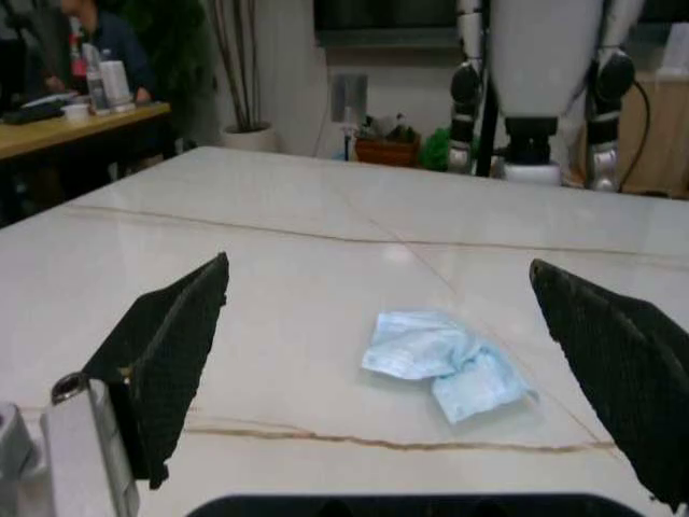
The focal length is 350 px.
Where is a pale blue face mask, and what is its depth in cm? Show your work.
Location: (415, 345)
Endpoints: (433, 392), (471, 332)
Apparent span = √((471 − 433)² + (392 − 332)²) = 71 px
Real span ≈ 6.5 cm
Distance from the camera = focal length × real span ÷ apparent span = 350 × 6.5 ÷ 71 = 32.0 cm
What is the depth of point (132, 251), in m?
0.531
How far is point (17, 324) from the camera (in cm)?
40.7
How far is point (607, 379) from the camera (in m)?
0.087
